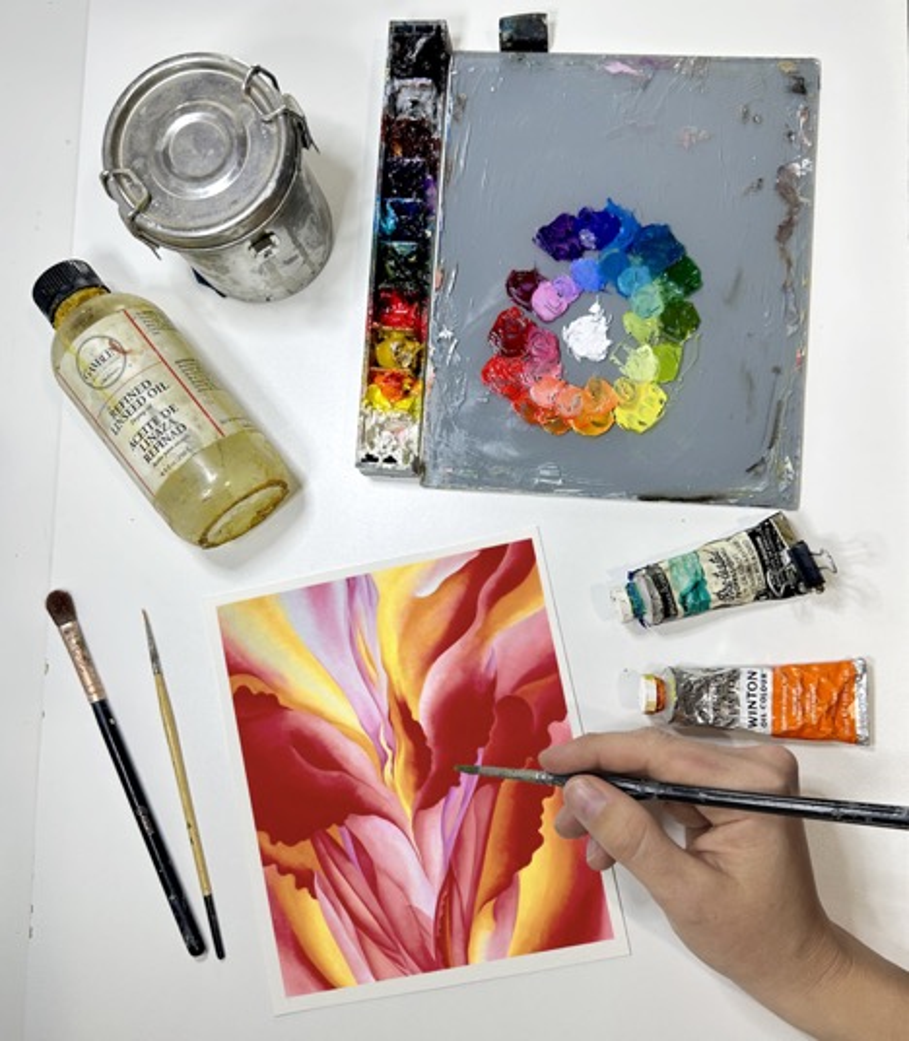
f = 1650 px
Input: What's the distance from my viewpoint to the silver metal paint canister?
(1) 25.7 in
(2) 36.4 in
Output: 1
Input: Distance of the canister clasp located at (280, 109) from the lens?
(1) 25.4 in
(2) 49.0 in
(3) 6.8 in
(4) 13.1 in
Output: 1
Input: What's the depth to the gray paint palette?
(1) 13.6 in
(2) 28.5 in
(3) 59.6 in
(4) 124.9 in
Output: 2
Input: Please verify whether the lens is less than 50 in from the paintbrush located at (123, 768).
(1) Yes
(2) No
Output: 1
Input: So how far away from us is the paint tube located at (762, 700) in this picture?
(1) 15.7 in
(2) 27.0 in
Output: 2
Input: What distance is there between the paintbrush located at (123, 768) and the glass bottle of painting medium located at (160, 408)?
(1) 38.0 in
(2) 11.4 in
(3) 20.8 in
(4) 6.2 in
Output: 4
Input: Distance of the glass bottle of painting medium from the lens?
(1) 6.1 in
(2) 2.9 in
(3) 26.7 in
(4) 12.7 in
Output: 3
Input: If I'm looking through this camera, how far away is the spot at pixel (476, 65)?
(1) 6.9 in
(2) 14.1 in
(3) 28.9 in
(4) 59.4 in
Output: 3
